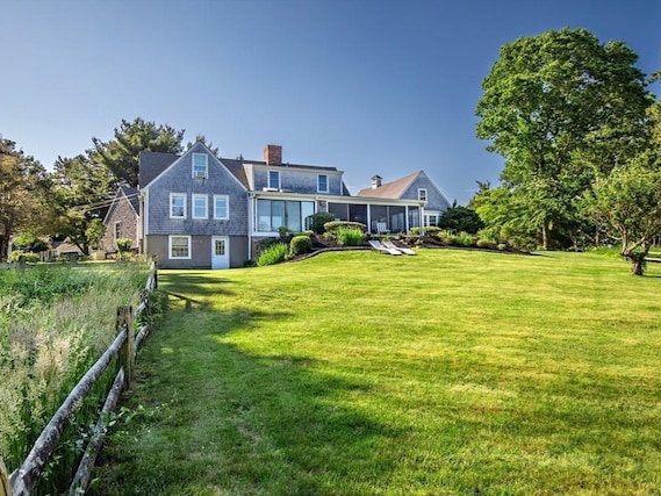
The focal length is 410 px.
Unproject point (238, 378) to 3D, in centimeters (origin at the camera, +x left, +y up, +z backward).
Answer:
(109, -155, -489)

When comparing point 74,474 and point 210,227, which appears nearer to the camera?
point 74,474

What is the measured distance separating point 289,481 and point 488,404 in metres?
2.28

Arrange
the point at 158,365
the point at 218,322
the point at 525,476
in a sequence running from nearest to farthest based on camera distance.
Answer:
the point at 525,476 < the point at 158,365 < the point at 218,322

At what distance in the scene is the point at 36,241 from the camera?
34.6 metres

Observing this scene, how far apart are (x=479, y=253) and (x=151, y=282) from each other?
1484cm

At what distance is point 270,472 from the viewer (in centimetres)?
305

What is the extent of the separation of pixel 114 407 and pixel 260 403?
1.37m

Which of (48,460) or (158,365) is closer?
(48,460)

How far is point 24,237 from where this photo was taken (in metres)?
30.2

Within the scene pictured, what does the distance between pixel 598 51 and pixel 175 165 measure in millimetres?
27628

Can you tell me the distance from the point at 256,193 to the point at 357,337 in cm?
1995

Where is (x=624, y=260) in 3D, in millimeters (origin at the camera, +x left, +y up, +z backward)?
(-13159, -571, -18464)

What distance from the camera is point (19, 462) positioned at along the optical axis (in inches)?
98.6

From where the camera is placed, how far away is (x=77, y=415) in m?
3.16

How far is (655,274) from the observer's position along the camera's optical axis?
13.7m

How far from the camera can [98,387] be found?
3858 millimetres

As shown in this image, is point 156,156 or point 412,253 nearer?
point 412,253

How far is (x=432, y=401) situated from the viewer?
4.27 m

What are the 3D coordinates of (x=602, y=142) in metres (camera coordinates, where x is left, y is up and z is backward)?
(-18.50, 7.20, -28.07)

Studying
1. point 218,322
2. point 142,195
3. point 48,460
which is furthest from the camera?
point 142,195

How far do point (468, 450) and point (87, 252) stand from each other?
3691 cm

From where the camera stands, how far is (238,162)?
29.8m
